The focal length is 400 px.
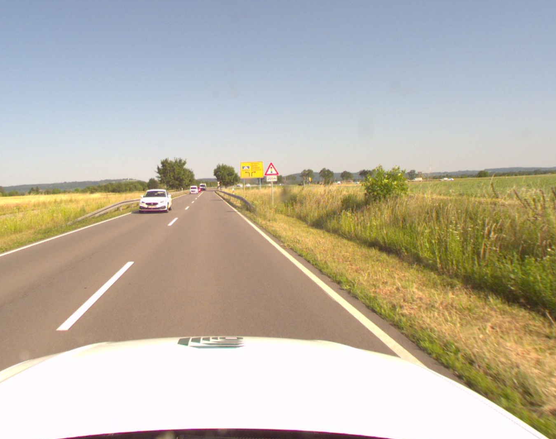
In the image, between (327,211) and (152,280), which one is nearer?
(152,280)

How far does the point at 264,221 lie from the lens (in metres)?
16.6

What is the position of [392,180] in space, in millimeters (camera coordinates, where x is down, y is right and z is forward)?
(-1309, 3549, 13874)

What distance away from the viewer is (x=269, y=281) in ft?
21.7

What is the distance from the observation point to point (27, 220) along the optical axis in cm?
1640

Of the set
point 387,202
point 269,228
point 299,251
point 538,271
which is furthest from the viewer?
point 269,228

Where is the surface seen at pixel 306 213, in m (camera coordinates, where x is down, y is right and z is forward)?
(-0.33, 1.13, 18.74)

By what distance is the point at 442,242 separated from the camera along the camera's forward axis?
28.9ft

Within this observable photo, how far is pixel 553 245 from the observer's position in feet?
23.0

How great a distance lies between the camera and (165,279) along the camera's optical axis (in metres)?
6.55

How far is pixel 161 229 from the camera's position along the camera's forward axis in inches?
562

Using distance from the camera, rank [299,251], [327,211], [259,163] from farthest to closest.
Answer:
1. [259,163]
2. [327,211]
3. [299,251]

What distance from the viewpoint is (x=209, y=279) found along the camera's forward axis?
6652 mm

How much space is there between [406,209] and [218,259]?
5.73 meters

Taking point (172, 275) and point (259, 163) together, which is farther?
point (259, 163)

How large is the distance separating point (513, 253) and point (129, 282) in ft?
19.4

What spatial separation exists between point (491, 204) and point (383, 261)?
2.86 m

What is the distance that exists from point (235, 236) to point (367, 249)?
417 cm

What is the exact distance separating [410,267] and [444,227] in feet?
5.80

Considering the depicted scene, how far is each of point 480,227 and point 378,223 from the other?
4.44m

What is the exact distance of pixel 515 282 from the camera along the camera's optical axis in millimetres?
6456

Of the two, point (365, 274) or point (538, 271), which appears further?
point (365, 274)

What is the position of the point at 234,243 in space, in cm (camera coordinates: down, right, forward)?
(63, -124, 1082)
